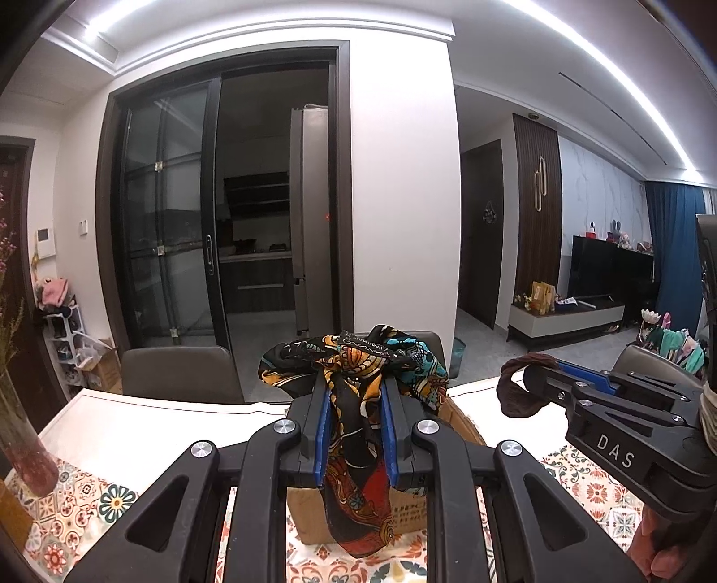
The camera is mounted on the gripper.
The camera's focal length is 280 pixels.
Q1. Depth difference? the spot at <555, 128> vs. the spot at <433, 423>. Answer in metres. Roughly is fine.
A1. 1.8

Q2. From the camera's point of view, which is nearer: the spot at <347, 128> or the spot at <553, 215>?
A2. spot at <347, 128>

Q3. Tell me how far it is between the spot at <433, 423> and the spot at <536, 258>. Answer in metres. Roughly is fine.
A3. 2.9

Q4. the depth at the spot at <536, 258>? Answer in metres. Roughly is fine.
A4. 2.3

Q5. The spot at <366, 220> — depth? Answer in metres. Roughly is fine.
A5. 1.3

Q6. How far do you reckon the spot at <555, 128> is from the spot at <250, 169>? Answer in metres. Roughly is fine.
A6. 3.6

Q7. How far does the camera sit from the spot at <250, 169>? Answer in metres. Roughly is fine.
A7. 2.9

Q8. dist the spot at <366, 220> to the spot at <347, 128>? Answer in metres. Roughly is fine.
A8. 0.5

